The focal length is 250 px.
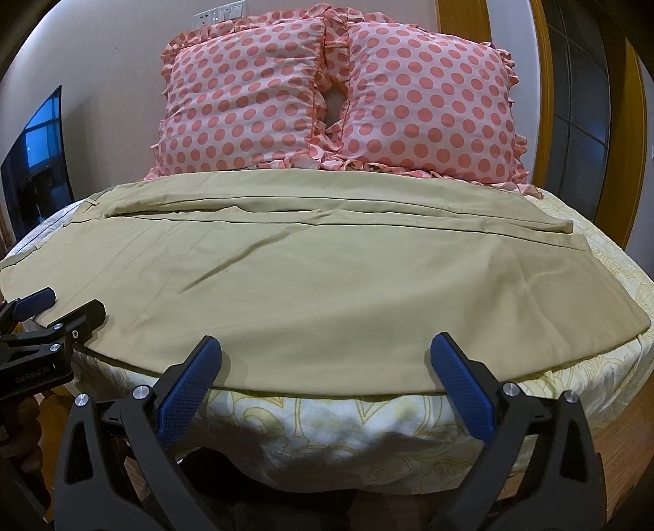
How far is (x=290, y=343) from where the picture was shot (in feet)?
0.38

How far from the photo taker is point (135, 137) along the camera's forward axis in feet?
1.92

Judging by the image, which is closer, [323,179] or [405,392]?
[405,392]

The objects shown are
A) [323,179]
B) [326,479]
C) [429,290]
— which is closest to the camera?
[326,479]

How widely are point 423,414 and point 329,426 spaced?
38 mm

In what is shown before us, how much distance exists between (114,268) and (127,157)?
2.540ft

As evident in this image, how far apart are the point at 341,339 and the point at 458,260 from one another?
4.51 inches

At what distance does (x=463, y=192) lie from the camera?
328 millimetres

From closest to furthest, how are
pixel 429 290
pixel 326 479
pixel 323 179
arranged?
pixel 326 479 → pixel 429 290 → pixel 323 179

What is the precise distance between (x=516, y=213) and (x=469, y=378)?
0.31 m

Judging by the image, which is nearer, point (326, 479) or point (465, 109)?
point (326, 479)

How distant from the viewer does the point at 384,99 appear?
0.39m

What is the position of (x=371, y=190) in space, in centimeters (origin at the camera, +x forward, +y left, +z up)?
(31.1, -5.9, 9.8)

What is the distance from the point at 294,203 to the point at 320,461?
0.790 ft

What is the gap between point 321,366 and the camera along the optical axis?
0.10 meters

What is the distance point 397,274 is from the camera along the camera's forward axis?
0.535 ft

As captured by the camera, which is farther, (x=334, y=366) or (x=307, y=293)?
(x=307, y=293)

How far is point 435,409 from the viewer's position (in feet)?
0.28

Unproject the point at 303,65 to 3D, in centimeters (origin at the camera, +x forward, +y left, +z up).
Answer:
(41.7, 4.5, 43.5)

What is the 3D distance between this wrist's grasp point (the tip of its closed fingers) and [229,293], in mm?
67

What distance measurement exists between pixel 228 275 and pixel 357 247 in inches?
3.89

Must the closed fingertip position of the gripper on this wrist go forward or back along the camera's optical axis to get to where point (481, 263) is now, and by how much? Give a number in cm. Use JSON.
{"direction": "forward", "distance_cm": 3.4}

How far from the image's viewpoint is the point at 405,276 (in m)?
0.16

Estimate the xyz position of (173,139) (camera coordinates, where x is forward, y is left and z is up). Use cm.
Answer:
(46.7, 36.0, 30.5)

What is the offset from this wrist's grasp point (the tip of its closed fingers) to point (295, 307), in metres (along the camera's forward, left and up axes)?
(0.012, 0.018, 0.013)

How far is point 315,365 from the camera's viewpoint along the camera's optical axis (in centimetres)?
10.6

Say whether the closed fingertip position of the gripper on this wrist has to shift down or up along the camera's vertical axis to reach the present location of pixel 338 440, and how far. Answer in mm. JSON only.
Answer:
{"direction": "down", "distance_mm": 32}
